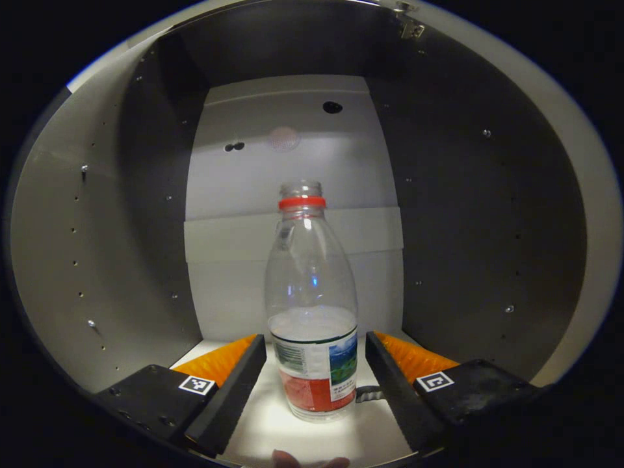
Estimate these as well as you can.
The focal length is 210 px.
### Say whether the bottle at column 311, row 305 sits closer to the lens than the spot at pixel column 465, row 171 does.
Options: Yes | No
Yes

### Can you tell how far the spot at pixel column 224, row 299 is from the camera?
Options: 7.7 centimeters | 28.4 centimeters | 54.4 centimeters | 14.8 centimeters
28.4 centimeters

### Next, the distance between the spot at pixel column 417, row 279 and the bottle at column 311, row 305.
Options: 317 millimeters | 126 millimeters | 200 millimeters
200 millimeters

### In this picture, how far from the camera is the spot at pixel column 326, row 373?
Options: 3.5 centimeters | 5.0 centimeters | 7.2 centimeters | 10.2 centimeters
10.2 centimeters

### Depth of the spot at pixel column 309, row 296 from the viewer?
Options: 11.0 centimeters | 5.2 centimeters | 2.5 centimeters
11.0 centimeters

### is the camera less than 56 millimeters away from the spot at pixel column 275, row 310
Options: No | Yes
No

